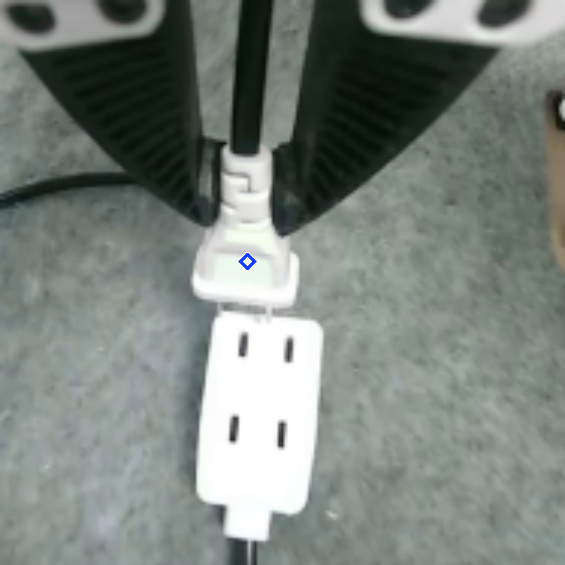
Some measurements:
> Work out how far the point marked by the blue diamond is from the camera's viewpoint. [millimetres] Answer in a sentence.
The point marked by the blue diamond appears at a camera distance of 136 mm.
